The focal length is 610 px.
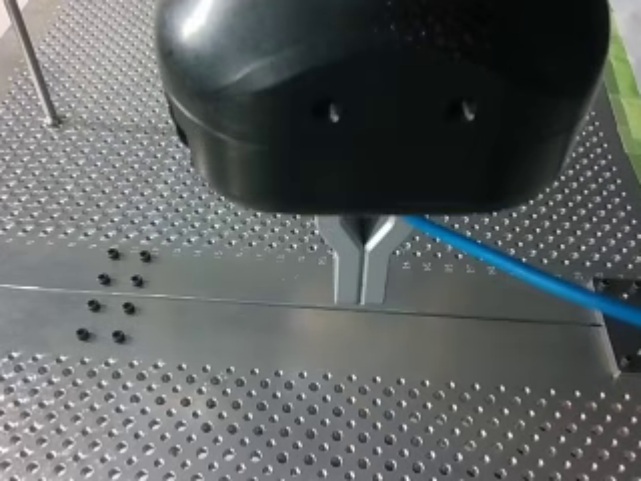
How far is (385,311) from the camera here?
1.772ft

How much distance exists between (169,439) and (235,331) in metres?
0.106

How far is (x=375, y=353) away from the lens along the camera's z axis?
0.509 metres

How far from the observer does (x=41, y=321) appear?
1.710 ft

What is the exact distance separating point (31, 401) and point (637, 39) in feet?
2.885

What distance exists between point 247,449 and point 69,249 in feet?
0.880

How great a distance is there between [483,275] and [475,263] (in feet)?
0.052

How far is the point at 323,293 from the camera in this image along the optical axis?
1.805ft

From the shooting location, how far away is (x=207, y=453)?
0.452 metres

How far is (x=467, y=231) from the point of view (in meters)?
0.608

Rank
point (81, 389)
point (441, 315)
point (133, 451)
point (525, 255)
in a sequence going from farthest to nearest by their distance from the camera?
point (525, 255)
point (441, 315)
point (81, 389)
point (133, 451)

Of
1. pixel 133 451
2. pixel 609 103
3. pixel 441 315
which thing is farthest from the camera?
pixel 609 103

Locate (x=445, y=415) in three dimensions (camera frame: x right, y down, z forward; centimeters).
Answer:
(9.8, 13.7, 47.3)

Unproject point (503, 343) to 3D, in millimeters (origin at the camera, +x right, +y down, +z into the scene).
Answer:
(157, 88, 520)

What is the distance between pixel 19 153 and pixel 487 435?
21.94 inches

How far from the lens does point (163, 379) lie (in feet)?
1.608

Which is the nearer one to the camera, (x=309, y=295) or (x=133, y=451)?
(x=133, y=451)

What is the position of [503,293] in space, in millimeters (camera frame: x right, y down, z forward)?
(167, 49, 556)

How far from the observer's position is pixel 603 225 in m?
0.619

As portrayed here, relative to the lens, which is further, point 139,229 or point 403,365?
point 139,229

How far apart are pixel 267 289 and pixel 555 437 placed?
267mm

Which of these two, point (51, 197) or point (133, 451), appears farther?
point (51, 197)

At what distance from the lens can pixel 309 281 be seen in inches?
22.02
